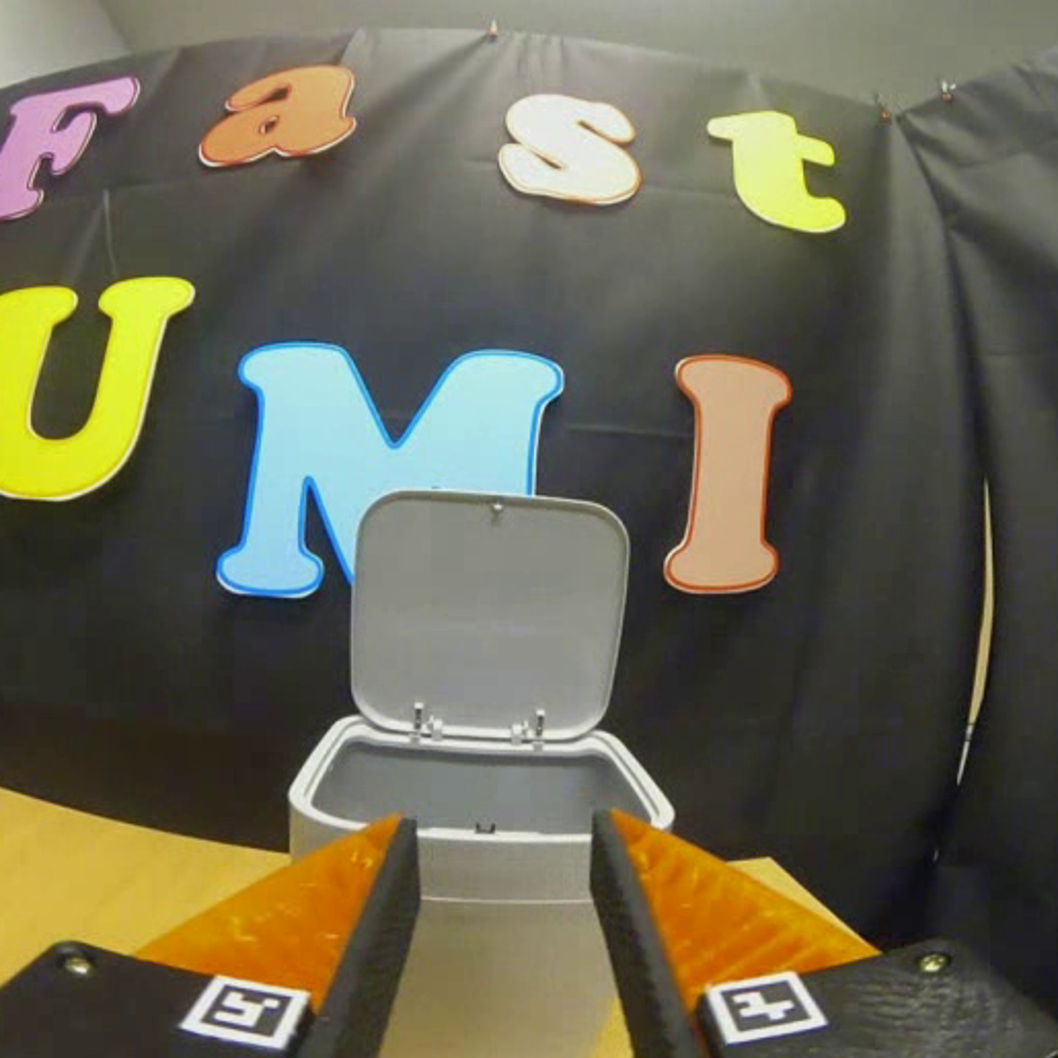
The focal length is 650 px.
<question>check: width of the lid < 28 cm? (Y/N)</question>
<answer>Y</answer>
